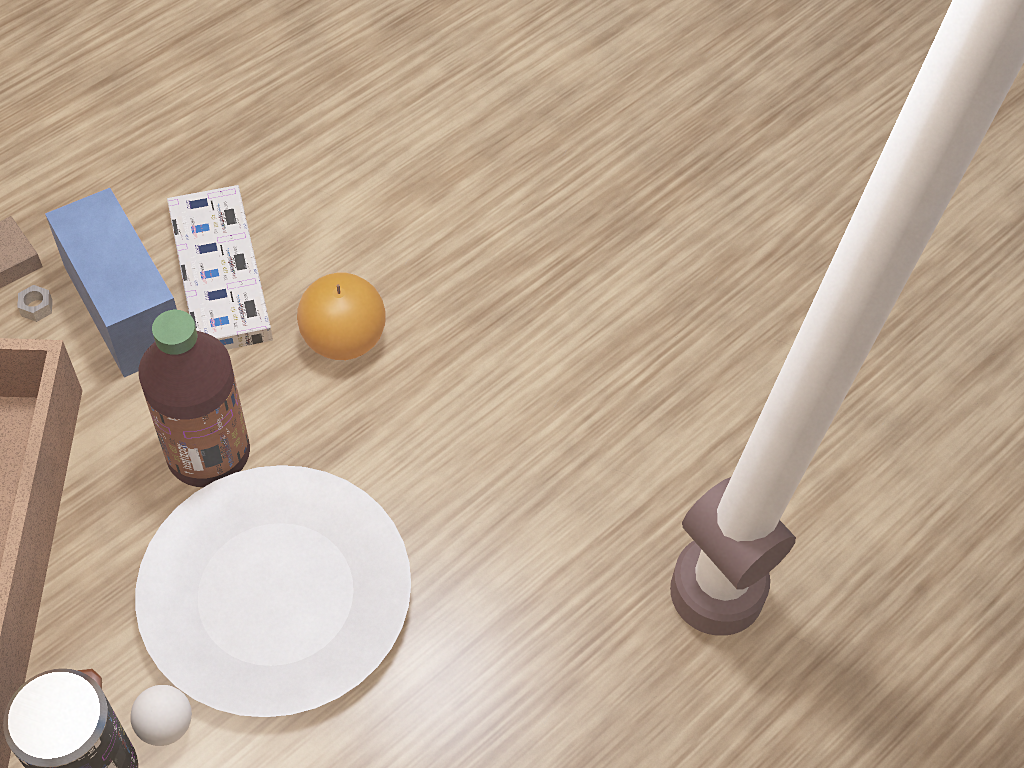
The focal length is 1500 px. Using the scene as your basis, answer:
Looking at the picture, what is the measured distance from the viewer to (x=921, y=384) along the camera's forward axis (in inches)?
49.92

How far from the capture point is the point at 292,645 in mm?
1119

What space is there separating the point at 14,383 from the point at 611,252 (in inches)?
20.45

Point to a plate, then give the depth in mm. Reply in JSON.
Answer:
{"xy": [273, 591], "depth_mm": 1142}

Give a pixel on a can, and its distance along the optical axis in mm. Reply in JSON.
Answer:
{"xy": [65, 724], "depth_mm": 961}

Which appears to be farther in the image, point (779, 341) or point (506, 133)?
point (506, 133)

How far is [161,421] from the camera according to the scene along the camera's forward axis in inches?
43.94

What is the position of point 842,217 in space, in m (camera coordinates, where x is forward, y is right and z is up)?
(1.362, 0.301, 0.152)

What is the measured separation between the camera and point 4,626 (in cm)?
105.0

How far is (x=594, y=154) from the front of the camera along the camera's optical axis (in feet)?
4.567

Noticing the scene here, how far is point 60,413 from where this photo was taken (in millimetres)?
1173

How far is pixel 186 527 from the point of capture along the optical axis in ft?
3.799

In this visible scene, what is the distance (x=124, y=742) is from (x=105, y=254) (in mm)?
408

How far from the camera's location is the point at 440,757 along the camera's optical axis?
108.2 cm

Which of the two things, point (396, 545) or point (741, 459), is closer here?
point (741, 459)

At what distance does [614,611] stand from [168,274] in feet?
1.606

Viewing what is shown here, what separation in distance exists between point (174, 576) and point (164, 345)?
0.193 meters

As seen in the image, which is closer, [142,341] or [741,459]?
[741,459]

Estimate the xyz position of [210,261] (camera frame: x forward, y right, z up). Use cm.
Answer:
(128.6, -25.9, 10.5)
